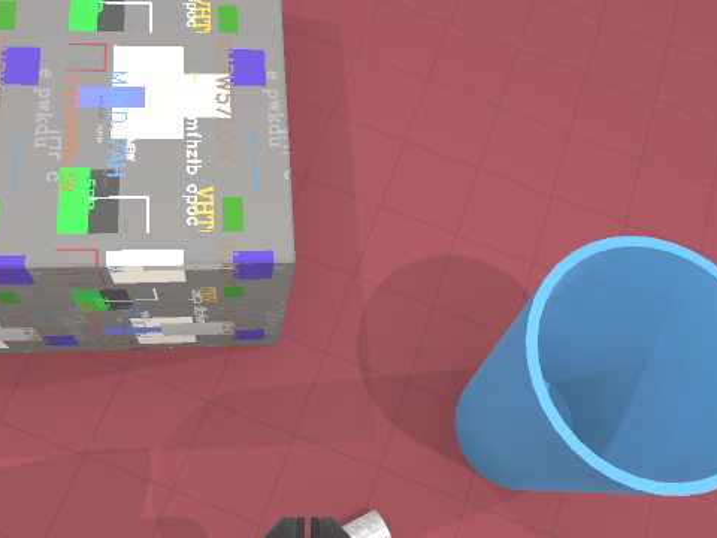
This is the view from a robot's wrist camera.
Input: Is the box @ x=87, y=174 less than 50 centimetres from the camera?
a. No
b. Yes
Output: b
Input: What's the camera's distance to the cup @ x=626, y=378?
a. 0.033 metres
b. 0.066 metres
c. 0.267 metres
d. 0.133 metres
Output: c
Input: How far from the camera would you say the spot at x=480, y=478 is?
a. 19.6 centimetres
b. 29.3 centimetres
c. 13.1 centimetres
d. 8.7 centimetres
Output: b
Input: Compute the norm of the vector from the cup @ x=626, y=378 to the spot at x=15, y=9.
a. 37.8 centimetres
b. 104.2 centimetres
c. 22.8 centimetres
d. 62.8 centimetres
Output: c
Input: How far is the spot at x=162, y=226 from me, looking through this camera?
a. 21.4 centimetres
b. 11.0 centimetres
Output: a
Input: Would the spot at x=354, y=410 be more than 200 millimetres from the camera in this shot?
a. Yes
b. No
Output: a
